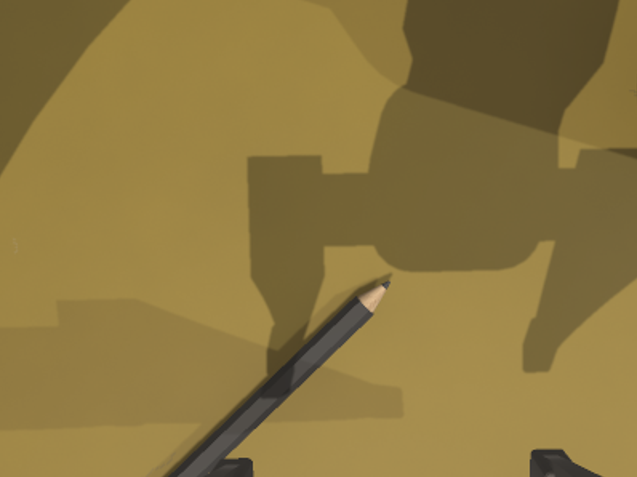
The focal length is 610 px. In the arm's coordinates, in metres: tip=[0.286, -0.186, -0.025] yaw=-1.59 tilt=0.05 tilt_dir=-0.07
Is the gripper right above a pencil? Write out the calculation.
Pencil: at (271, 394)
Where the gripper would land: (391, 429)
Offset right in the picture ~ -0.038 m
Offset up in the picture ~ 0.015 m
Picture right, in the arm's axes = (cos(yaw), sin(yaw)) = (cos(-1.59), sin(-1.59)) = (-0.019, -1.000)
Picture up, in the arm's axes = (-sin(yaw), cos(yaw)) = (1.000, -0.019)
Move = offset right * picture right + offset up * picture up = -0.038 * (-0.019, -1.000) + 0.015 * (1.000, -0.019) = (0.016, 0.038) m
Target = tip + move = (0.286, -0.186) + (0.016, 0.038) = (0.302, -0.148) m
Distance to move = sqrt(0.016**2 + 0.038**2) = 0.041 m
Lined up (within 0.02 m)? 0.041 >= 0.02, so no
